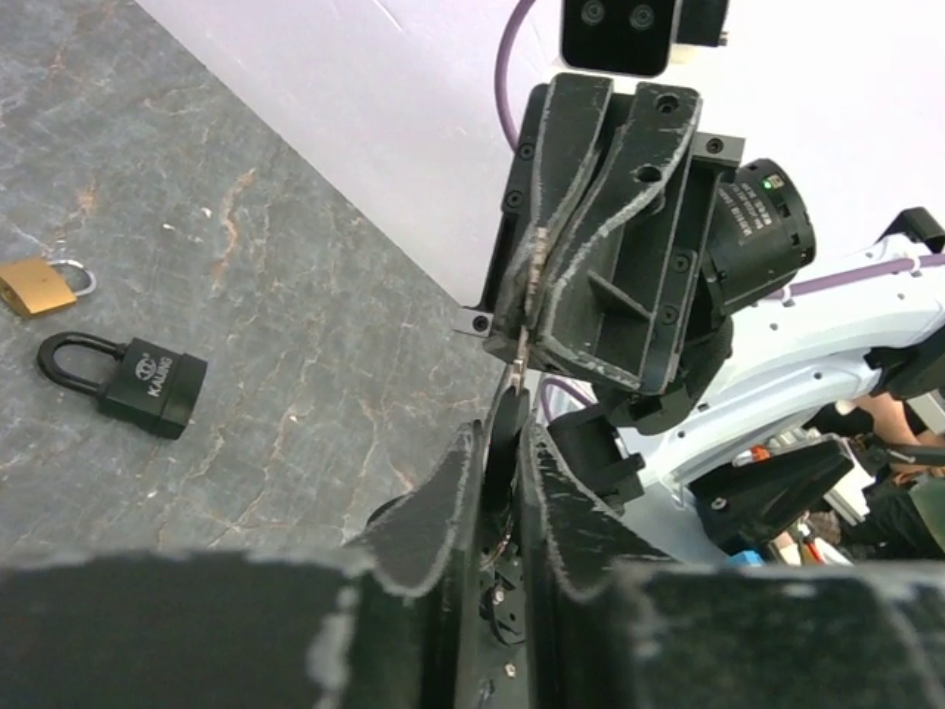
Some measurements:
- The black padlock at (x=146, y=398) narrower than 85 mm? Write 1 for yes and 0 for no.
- 1
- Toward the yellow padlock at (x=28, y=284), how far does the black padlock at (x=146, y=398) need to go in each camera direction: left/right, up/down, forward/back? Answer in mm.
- left: 73 mm, up: 69 mm, forward: 2 mm
